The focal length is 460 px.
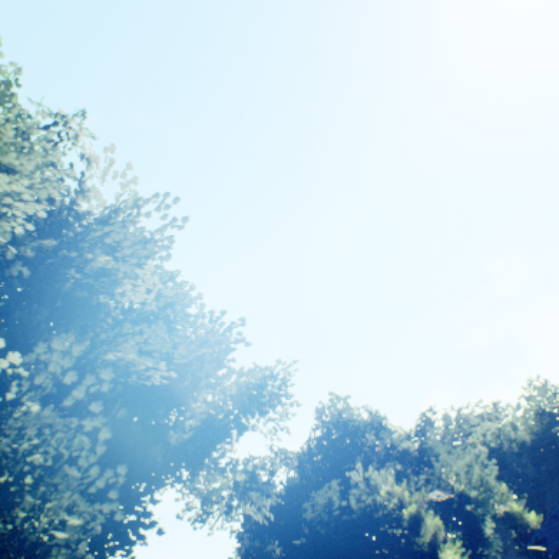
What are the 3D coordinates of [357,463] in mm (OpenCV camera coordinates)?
(7316, 17428, 42870)

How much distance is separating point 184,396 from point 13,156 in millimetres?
16515

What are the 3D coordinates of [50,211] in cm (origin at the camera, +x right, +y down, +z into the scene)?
(-1365, -400, 2745)

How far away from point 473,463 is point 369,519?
39.9ft

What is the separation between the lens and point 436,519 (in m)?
33.7

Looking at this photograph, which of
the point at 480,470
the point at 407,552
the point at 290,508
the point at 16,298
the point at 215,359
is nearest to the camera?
the point at 16,298

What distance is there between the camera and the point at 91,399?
21.6m

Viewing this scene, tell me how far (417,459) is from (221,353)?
109ft

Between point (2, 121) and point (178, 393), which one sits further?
point (178, 393)

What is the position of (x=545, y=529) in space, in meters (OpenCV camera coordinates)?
(21.25, 20.10, 36.32)

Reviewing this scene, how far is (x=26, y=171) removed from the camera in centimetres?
2130

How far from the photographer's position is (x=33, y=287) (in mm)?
21537

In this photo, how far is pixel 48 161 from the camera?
895 inches

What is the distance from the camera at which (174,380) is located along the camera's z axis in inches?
1158

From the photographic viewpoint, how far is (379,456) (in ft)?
167

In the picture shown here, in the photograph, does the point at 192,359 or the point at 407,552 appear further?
the point at 407,552

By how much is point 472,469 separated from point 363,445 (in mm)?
11098

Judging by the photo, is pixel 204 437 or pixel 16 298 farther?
pixel 204 437

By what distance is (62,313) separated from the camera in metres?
23.0

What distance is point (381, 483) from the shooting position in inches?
1668

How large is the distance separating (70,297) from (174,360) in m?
8.15

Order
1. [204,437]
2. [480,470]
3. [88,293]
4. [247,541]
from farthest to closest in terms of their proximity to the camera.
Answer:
[480,470] → [247,541] → [204,437] → [88,293]

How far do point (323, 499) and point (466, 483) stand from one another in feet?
45.1
